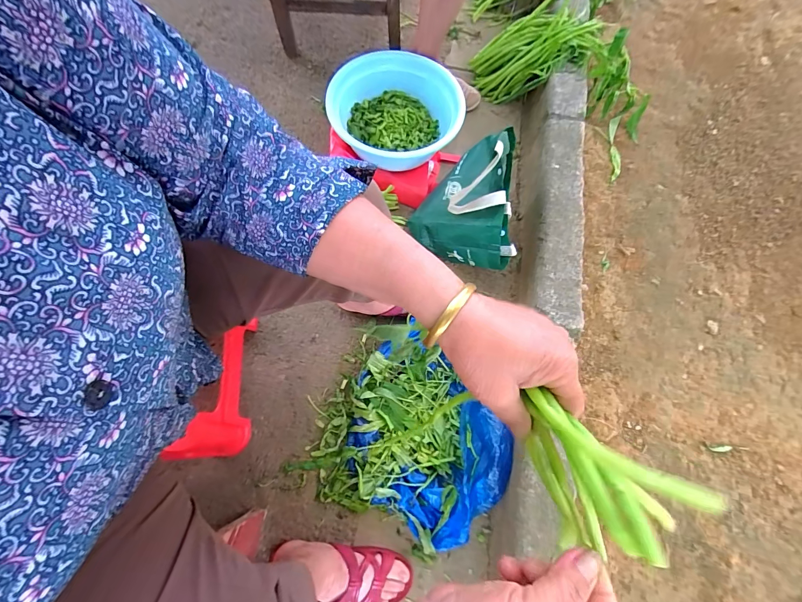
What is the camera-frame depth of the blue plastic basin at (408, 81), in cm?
87.4
